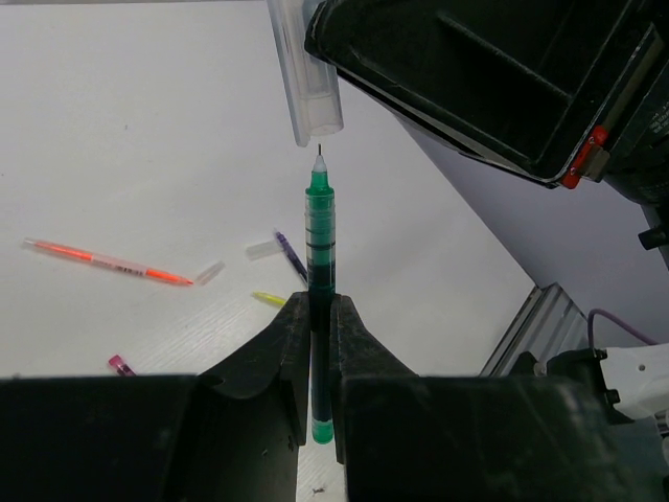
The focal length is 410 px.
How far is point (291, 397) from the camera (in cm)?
7.7
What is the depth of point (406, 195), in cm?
65.9
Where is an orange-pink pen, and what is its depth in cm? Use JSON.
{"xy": [59, 250], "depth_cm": 36.6}
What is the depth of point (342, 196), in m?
0.583
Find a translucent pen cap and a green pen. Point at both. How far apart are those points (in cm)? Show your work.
Translucent pen cap: at (309, 78), depth ≈ 11.2 cm
Green pen: at (319, 192), depth ≈ 13.1 cm
Gap across the image ≈ 2.8 cm
Depth gap = 13.1 - 11.2 = 1.9 cm
Total distance = sqrt(gap across the image^2 + depth gap^2) = sqrt(2.8^2 + 1.9^2) = 3.4 cm
